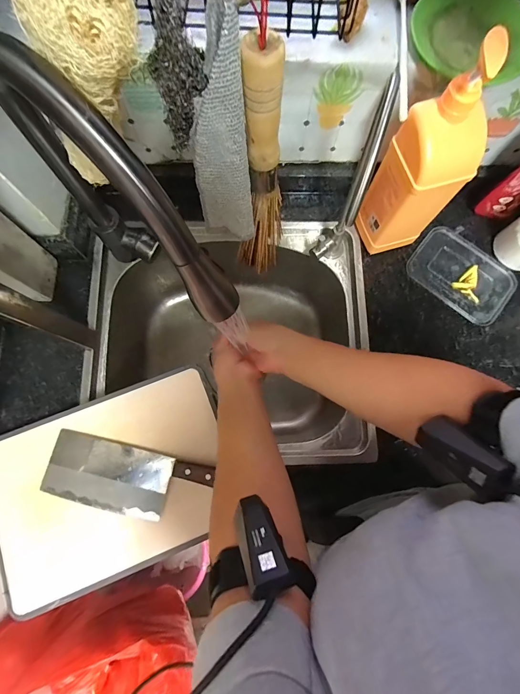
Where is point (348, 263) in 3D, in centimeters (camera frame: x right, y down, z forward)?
(15.4, -14.5, 56.9)

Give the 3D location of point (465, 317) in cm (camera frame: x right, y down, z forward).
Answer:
(34.3, -5.0, 54.6)

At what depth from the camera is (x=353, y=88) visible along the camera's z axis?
41.9cm

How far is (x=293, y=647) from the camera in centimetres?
20.8

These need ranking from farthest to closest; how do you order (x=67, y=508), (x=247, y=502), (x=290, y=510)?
(x=67, y=508), (x=290, y=510), (x=247, y=502)

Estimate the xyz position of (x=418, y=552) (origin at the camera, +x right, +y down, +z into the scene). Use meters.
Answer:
(0.105, 0.136, 0.216)

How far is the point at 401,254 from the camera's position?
569 millimetres

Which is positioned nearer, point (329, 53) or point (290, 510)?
point (290, 510)

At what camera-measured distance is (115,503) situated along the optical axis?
44.7cm

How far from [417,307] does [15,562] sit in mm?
692

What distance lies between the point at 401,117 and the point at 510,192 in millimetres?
283

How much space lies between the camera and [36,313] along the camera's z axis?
1.429ft

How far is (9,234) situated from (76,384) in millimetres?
224

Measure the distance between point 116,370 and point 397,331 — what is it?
0.517 m

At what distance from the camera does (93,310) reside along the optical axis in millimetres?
530

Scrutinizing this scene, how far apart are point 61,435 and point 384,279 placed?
0.561 metres

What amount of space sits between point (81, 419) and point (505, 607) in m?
0.504

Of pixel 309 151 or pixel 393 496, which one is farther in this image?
pixel 309 151

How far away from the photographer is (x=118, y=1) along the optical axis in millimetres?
201

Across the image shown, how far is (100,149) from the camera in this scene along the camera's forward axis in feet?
0.702

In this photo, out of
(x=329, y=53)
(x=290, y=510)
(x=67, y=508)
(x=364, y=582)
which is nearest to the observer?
(x=364, y=582)

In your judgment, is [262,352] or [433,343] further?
[433,343]

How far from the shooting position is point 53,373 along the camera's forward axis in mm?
506
